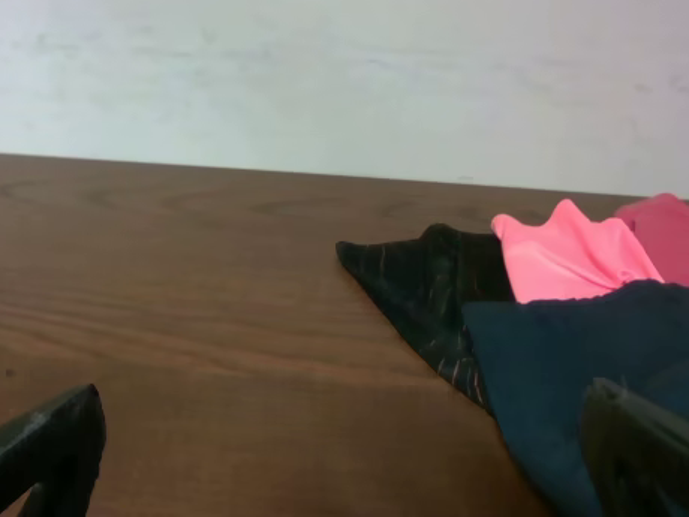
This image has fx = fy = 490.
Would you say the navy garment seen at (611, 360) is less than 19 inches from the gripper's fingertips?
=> yes
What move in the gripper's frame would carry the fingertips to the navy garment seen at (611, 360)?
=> right 7.2 inches; down 5.2 inches; forward 7.5 inches
